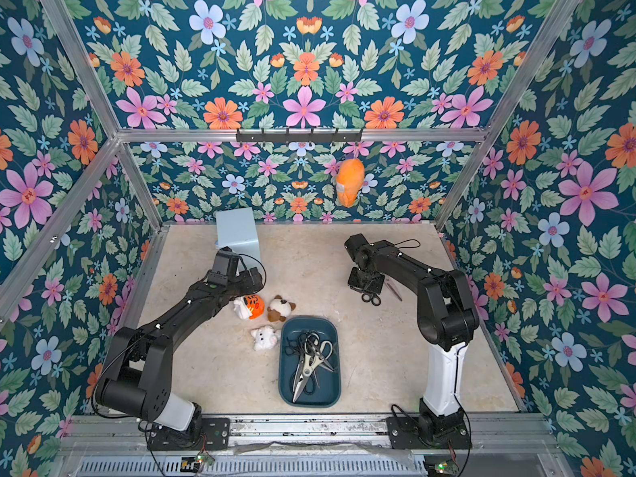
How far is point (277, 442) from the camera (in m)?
0.741
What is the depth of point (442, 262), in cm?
111.1
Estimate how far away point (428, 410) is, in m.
0.664
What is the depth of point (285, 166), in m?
1.057
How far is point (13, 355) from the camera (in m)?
0.623
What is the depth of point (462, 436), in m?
0.742
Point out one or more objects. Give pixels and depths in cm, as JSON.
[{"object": "brown dog plush toy", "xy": [279, 309], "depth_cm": 94.6}, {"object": "orange hanging plush toy", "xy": [350, 173], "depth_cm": 98.5}, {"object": "white plush toy", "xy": [266, 338], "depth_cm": 87.9}]
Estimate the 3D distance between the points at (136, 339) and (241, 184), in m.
0.774
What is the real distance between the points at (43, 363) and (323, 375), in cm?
70.3
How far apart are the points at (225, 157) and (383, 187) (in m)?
0.603
